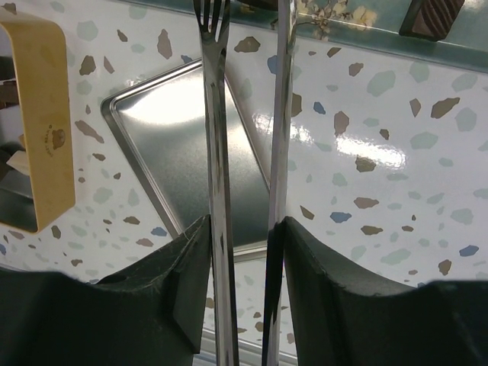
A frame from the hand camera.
### How should I move, left or right, to get my gripper in line with the chocolate at (429, 19)?
Right

### Gripper needs to go left or right to reach the teal tray at (368, 24)?
Right

### How far should the end effector advance along its axis to be level with the teal tray at (368, 24)?
About 130 mm

### how far forward must the claw go to be level with the chocolate at (429, 19)
About 112 mm

